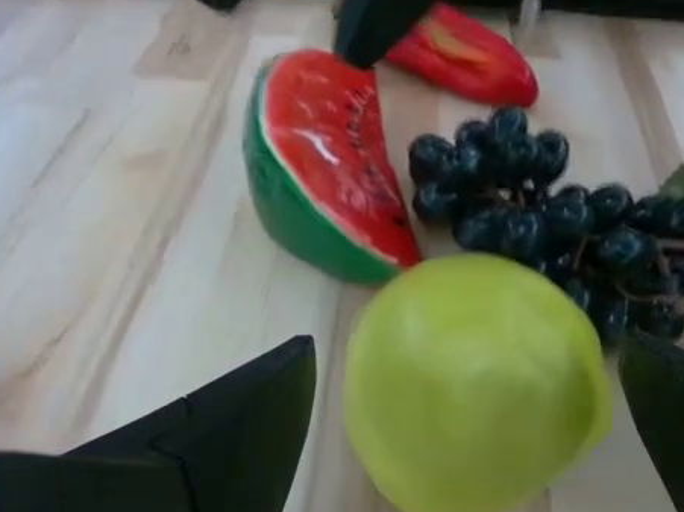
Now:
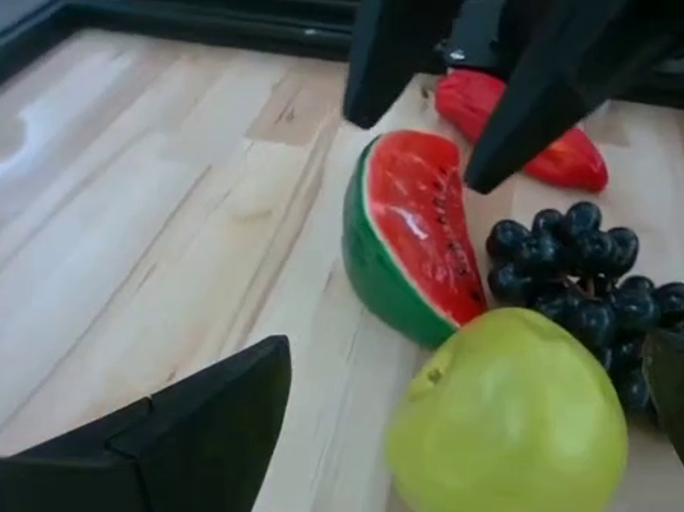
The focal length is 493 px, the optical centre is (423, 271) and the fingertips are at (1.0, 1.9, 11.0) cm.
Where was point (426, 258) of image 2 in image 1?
[340, 184]
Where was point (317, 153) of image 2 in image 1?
[220, 85]
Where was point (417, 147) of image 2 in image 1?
[326, 67]
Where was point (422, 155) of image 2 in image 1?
[331, 75]
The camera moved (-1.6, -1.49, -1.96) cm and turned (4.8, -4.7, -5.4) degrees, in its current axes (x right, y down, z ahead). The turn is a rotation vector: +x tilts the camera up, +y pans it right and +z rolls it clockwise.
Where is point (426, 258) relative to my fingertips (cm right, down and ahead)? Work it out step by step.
In image 1: (340, 184)
Lens distortion: small
Without the rotation = (340, 184) rotated by (-4.8, 4.7, 5.4) degrees = (388, 221)
Disparity in x = 388 − 426 = -38 px
Pixels from centre = 388 − 423 = -35 px
Depth = (focal length × move right − pixels from centre × move ahead) ÷ disparity = (493 × (-1.6) − (-35) × (-1.96)) ÷ (-38) = (-788.8 − 68.6) ÷ (-38) = -857.4 ÷ (-38) = 22.6 cm
Right of the camera = (x − centre x) × depth ÷ focal length = (426 − 423) × 22.6 ÷ 493 = 0.1 cm
Down from the camera = (y − centre y) × depth ÷ focal length = (258 − 271) × 22.6 ÷ 493 = -0.6 cm
From the fingertips = (right, down, depth) − fingertips = (0.1, -0.6, 22.6) − (1.0, 1.9, 11.0) = (-0.9, -2.5, 11.6) cm
Is that point where the fingertips would close? no
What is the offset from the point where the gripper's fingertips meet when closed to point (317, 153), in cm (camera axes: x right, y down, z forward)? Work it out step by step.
In image 1: (220, 85)
Lens distortion: small
Without the rotation = (220, 85) rotated by (-4.8, 4.7, 5.4) degrees = (286, 120)
Disparity in y = 120 − 153 = -33 px
Pixels from centre = 120 − 271 = -151 px
Depth = (focal length × move down − pixels from centre × move ahead) ÷ disparity = (493 × (-1.49) − (-151) × (-1.96)) ÷ (-33) = (-734.57 − 295.96) ÷ (-33) = -1030.53 ÷ (-33) = 31.2 cm
Right of the camera = (x − centre x) × depth ÷ focal length = (317 − 423) × 31.2 ÷ 493 = -6.7 cm
Down from the camera = (y − centre y) × depth ÷ focal length = (153 − 271) × 31.2 ÷ 493 = -7.5 cm
From the fingertips = (right, down, depth) − fingertips = (-6.7, -7.5, 31.2) − (1.0, 1.9, 11.0) = (-7.7, -9.4, 20.2) cm
Is that point where the fingertips would close? no
